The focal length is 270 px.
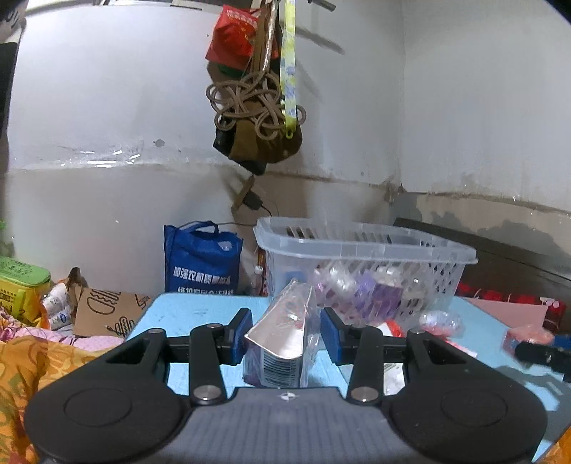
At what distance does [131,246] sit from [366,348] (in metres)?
0.92

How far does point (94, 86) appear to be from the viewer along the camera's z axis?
0.60 m

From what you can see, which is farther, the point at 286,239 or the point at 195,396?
the point at 286,239

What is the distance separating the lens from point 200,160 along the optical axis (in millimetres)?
866

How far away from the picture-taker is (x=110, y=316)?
0.73 metres

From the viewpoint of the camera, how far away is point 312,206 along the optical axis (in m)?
1.13

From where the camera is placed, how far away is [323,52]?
38.07 inches

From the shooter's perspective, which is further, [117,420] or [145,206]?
[145,206]

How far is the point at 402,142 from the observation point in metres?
1.29

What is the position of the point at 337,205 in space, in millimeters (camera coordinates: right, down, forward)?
(243, -212, 1188)

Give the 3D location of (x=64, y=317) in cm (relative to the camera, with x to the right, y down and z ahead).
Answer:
(-73.3, 21.8, 64.2)

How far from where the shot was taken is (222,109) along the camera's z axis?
678mm

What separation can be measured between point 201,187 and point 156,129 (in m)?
0.27

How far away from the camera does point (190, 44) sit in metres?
0.72

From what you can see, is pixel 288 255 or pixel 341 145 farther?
pixel 341 145

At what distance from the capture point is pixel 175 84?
2.449 ft

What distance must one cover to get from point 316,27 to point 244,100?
712mm

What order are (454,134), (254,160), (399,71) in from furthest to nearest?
1. (399,71)
2. (454,134)
3. (254,160)

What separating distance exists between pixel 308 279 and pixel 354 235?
208 mm

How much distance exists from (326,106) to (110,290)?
3.764 ft

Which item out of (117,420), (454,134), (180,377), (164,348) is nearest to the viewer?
(117,420)

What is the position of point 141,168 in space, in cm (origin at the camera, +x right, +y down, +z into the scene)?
(-48.1, -28.3, 77.4)

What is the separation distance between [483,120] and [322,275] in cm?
123.1
